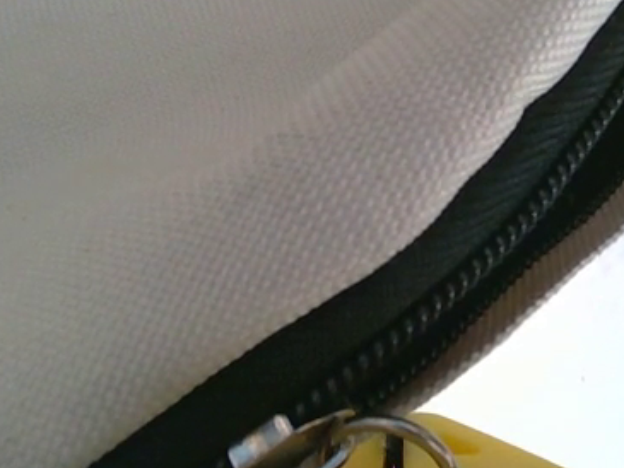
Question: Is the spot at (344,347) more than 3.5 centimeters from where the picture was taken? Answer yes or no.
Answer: yes

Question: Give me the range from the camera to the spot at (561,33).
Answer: It's 6.5 centimeters away.

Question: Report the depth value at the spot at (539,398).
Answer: 19.8 centimeters, roughly.

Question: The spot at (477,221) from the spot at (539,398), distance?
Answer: Somewhere around 14.7 centimeters.

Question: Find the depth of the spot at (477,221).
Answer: The spot at (477,221) sits about 7.0 centimeters away.

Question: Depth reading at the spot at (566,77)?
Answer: It's roughly 7.0 centimeters from the lens.

